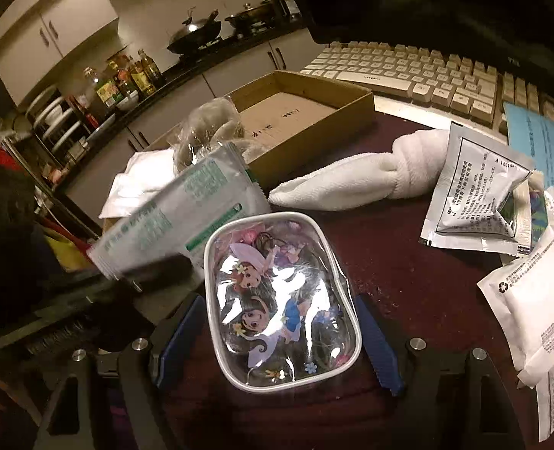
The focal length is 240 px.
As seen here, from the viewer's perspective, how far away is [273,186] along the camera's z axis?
0.197 metres

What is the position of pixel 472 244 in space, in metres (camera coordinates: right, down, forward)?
(0.114, 0.010, 0.102)

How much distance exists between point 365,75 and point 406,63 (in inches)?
2.54

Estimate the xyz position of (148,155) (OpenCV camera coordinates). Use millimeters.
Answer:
(-156, -86, 247)

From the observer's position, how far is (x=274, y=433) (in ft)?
0.285

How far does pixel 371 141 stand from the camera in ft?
0.663

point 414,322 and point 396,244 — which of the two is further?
point 396,244

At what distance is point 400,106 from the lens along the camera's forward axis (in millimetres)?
212

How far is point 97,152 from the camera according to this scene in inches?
27.43

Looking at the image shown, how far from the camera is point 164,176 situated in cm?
21.4

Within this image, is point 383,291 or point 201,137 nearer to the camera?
point 383,291

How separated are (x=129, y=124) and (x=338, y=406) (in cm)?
100.4

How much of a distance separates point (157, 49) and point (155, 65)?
0.714 ft

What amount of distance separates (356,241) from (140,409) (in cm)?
14.4

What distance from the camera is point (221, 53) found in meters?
0.784

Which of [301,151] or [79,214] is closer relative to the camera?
[301,151]

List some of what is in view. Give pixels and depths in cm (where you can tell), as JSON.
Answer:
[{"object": "white sachets", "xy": [541, 280]}, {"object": "cartoon pouch", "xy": [281, 303], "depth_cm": 9.9}]

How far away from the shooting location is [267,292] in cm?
10.1
